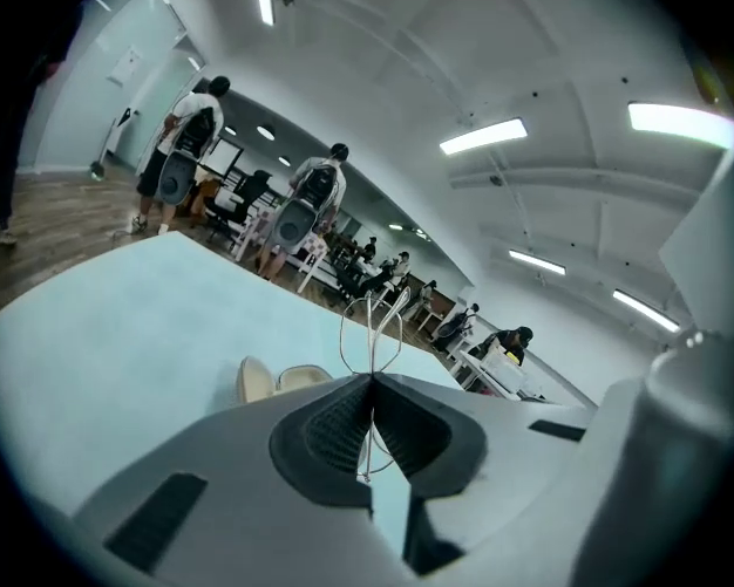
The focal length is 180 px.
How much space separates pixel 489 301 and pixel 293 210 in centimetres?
490.5

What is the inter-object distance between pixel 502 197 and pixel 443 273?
2866mm

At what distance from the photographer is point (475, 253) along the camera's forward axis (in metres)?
4.234

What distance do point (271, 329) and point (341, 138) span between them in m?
3.335

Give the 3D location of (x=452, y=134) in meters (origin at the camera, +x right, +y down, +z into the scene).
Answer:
(1.422, -2.650, 2.158)

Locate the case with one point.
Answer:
[284, 380]

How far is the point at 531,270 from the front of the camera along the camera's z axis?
3.511 m

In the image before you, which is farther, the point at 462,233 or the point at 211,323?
the point at 462,233

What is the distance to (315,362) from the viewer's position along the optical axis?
0.342 m

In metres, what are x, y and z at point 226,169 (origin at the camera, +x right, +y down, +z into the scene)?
(-1.636, -1.443, 1.471)

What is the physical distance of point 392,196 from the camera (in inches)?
119.83

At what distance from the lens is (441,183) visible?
317.3 cm

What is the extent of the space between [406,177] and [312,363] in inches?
142.29

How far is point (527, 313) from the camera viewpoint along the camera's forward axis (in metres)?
3.345

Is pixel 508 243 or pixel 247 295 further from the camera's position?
pixel 508 243

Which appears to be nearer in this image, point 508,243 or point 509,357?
point 509,357

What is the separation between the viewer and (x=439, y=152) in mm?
2780

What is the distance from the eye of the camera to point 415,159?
2827 mm
